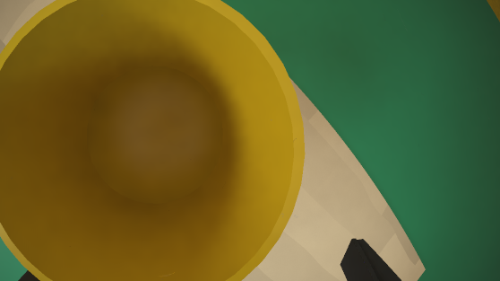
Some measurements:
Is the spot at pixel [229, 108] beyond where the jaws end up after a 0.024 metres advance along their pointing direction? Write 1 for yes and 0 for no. 1
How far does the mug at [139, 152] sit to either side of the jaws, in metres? Roughly 0.041 metres to the left for the mug at [139, 152].
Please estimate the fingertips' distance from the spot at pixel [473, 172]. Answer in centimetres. My estimate: 34.7 centimetres.
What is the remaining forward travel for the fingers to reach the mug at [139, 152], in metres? About 0.065 metres.
